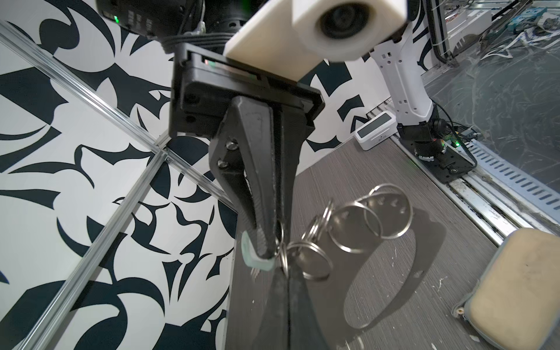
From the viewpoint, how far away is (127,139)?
0.693 metres

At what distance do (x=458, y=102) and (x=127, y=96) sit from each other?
3.449 ft

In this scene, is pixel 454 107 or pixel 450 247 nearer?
pixel 450 247

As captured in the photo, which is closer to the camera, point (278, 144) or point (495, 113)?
point (278, 144)

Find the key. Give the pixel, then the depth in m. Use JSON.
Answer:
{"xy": [253, 257], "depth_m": 0.117}

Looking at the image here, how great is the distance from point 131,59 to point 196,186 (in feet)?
1.558

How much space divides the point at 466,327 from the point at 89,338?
2.338 feet

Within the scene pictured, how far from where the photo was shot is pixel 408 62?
0.376 m

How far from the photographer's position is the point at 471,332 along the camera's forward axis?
0.317 meters

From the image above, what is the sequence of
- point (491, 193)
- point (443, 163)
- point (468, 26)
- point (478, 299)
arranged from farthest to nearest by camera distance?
point (468, 26), point (443, 163), point (491, 193), point (478, 299)

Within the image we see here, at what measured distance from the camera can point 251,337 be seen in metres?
0.541

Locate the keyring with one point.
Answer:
(348, 230)

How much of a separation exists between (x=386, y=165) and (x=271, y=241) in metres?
0.592

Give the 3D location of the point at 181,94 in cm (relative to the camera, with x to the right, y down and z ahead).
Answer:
(-5.4, -3.5, 10.0)

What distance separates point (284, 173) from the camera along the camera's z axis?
0.112 metres

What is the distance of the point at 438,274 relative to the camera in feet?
1.257

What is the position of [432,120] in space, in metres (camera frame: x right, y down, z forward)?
(0.331, -0.100, 0.446)

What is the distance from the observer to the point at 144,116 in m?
0.707

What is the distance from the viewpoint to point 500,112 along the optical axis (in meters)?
0.485
